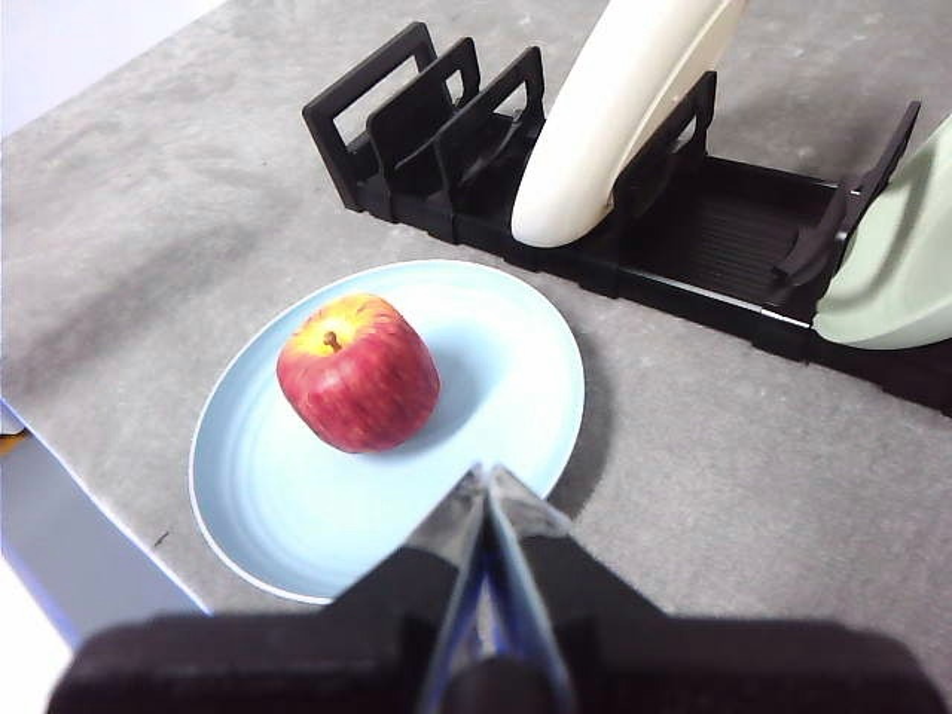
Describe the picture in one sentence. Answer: A gripper is over a light blue plate holding a red apple, beside a black rack with a cream dish and a pale green dish on a grey surface.
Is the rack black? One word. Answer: Yes
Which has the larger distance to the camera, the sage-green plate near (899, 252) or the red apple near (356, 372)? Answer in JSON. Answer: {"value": "sage-green plate"}
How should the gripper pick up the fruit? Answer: Gently, around its sides
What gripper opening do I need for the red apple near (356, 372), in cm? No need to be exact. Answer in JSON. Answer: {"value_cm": 6}
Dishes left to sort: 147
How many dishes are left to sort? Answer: 147 dishes
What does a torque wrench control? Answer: How tightly a fastener is turned
